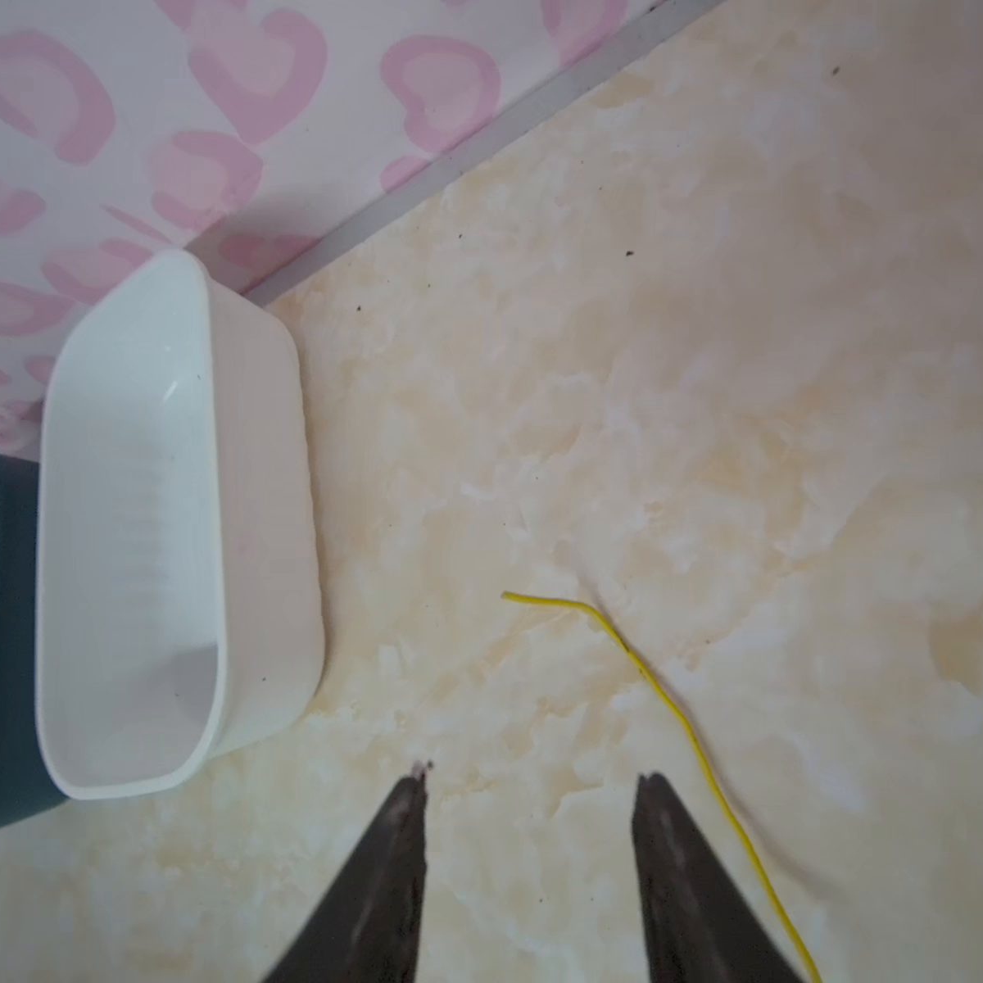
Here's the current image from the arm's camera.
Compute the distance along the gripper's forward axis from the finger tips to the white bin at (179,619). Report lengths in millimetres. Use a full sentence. Along the tool axis, the white bin at (179,619) sits beyond the tool tip by 218 mm.
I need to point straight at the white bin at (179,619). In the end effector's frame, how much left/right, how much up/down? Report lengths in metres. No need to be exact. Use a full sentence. The in-plane displacement from the gripper axis to the white bin at (179,619) amounts to 0.22 m to the left and 0.13 m down.
